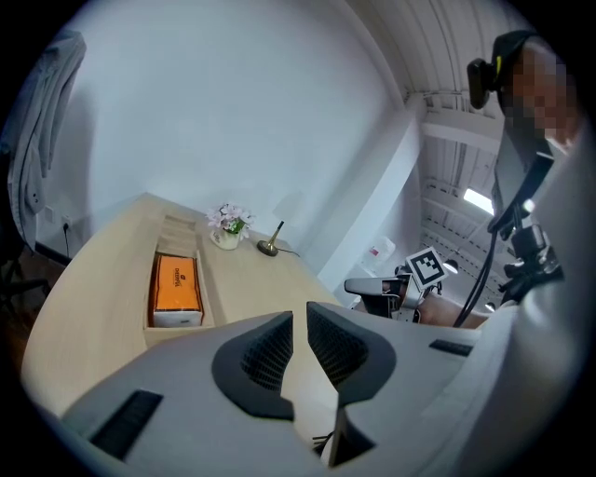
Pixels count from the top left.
Which lies at a shorter distance from the camera: the tissue pack located at (176, 285) or point (221, 303)? The tissue pack located at (176, 285)
Looking at this photo, is point (396, 146) or the container located at (176, 232) farther from where the picture was taken? Point (396, 146)
Tell me the distance from the viewpoint to point (279, 243). I need it in mm. 1043 mm
Tell me how far into the scene point (300, 285) sits, measured from the camera. I need it in mm. 667 mm
What is the distance between the camera and point (302, 190), in mm? 1037 mm
What depth would a depth sensor at the camera report for point (307, 139), in mm? 853 mm
In this picture, how far from the camera is point (298, 335), in mm? 377 mm
